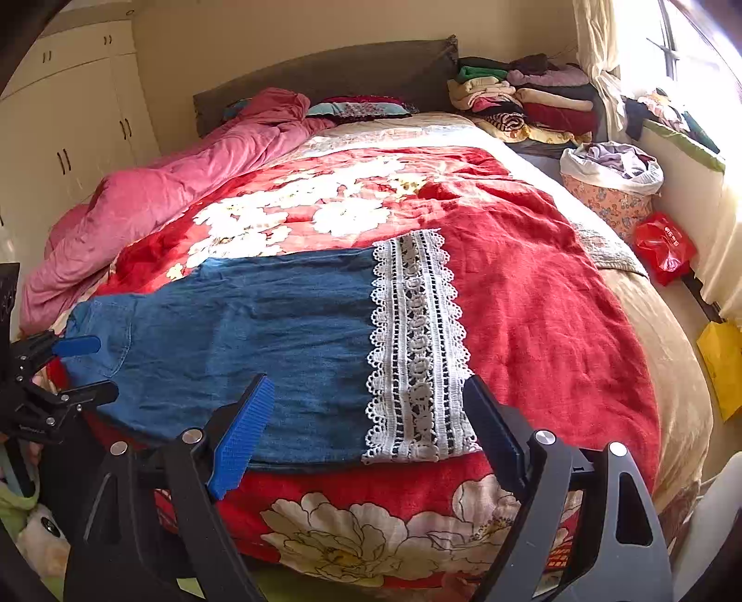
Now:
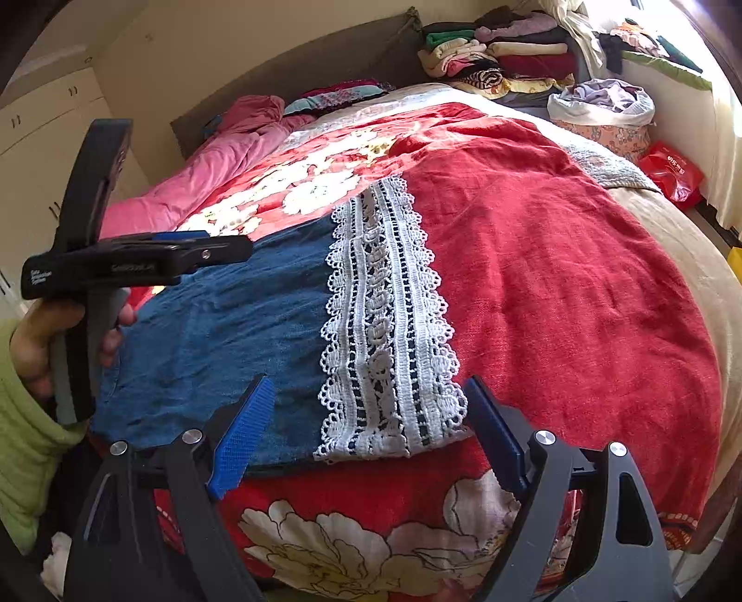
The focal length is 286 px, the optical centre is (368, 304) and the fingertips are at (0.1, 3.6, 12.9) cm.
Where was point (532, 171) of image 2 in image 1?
[542, 243]
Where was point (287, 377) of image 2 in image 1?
[333, 392]
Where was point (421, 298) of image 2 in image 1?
[452, 346]
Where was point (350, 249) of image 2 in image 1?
[393, 291]
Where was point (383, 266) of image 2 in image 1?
[422, 313]
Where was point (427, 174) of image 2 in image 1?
[457, 230]
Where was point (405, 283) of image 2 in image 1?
[440, 332]
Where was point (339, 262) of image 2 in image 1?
[382, 300]
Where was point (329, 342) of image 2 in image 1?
[375, 369]
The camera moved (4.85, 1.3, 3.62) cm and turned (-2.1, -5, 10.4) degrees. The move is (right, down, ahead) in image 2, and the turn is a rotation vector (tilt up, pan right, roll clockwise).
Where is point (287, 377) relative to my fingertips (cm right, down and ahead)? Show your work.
Same point in image 1: (333, 392)
Lens distortion: small
With the camera's turn undone = (333, 392) rotated by (2.1, 5, -10.4) degrees = (373, 383)
Shift in x = 373 - 287 = 86 px
Pixels from centre = 373 - 368 = 5 px
Depth = (focal length * move right - pixels from centre * move ahead) / shift = (286 * 4.85 - 5 * 3.62) / 86 = (1387.1 - 18.1) / 86 = 1369 / 86 = 15.9 cm
Right of the camera ~ -4.7 cm
Down from the camera ~ 4.3 cm
Offset = (right, down, depth) - fingertips = (-4.7, 4.3, 15.9) - (0.1, 3.6, 12.9) = (-4.8, 0.7, 3.0) cm
Between the fingers? no
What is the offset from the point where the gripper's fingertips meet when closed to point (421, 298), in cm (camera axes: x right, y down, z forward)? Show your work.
Same point in image 1: (452, 346)
Lens distortion: small
With the camera's turn undone = (452, 346) rotated by (2.1, 5, -10.4) degrees = (485, 318)
Shift in x = 485 - 421 = 64 px
Pixels from centre = 485 - 368 = 117 px
Depth = (focal length * move right - pixels from centre * move ahead) / shift = (286 * 4.85 - 117 * 3.62) / 64 = (1387.1 - 423.54) / 64 = 963.56 / 64 = 15.1 cm
Right of the camera = (x - centre x) * depth / focal length = (421 - 368) * 15.1 / 286 = 2.8 cm
Down from the camera = (y - centre y) * depth / focal length = (298 - 304) * 15.1 / 286 = -0.3 cm
Offset = (right, down, depth) - fingertips = (2.8, -0.3, 15.1) - (0.1, 3.6, 12.9) = (2.7, -3.9, 2.2) cm
Between the fingers? no
